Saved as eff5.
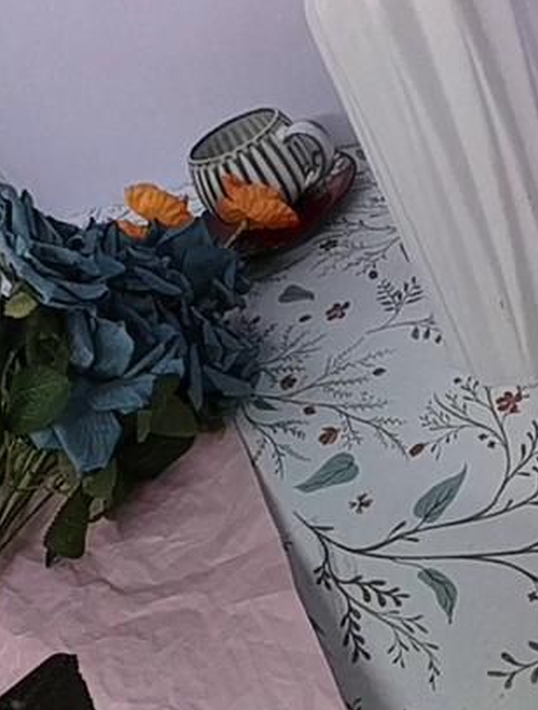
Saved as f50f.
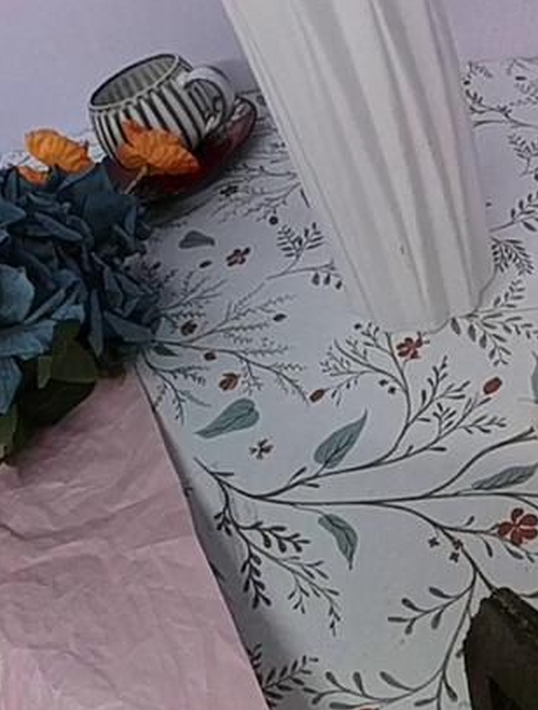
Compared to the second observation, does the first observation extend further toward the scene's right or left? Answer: Left
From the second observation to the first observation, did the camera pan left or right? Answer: Left
